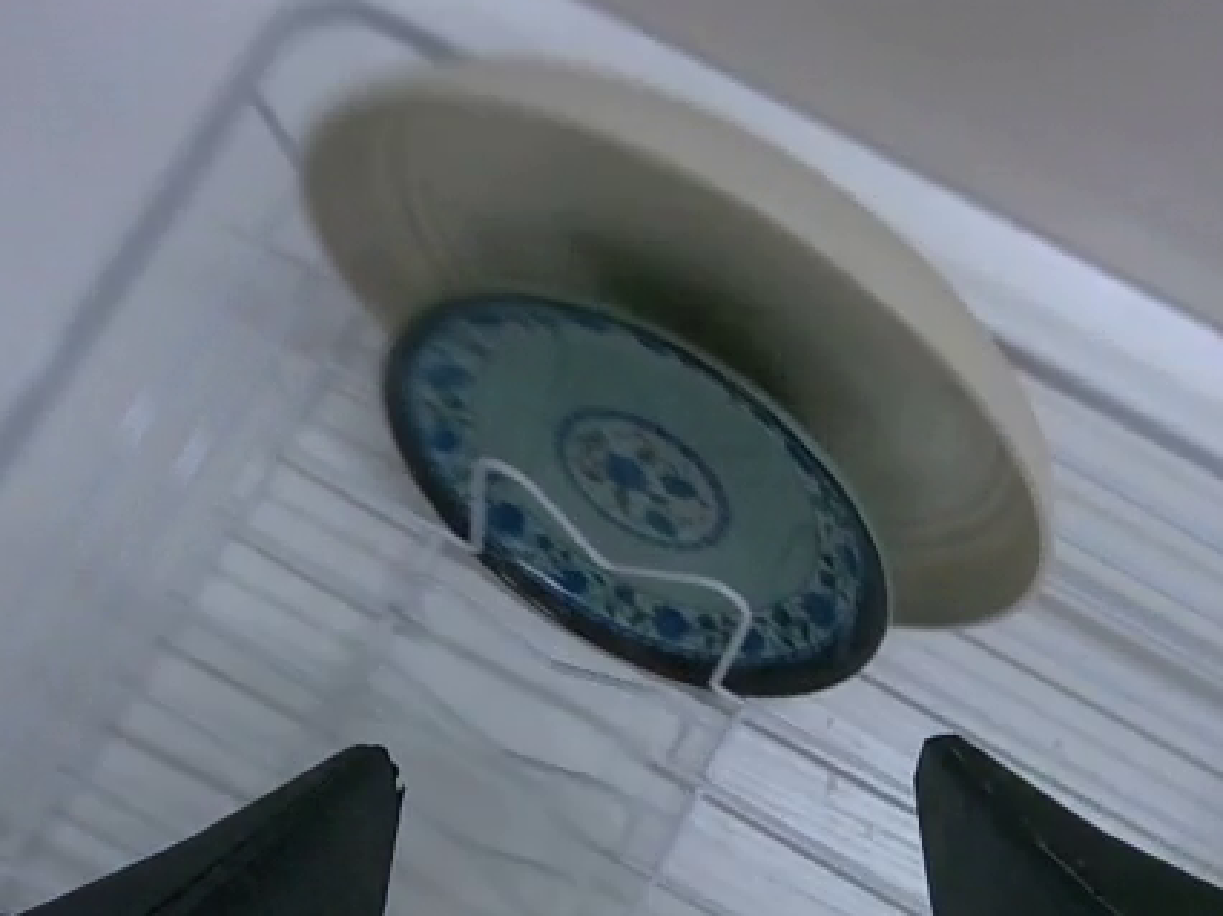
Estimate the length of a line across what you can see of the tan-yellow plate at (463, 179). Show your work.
True size ≈ 15.3 cm
Edges: (347, 101), (1048, 507)
Size in pixels = √((1048 - 347)² + (507 - 101)²) = 810 px
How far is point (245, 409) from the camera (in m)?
0.377
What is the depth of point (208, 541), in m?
0.370
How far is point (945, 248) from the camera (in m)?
0.401
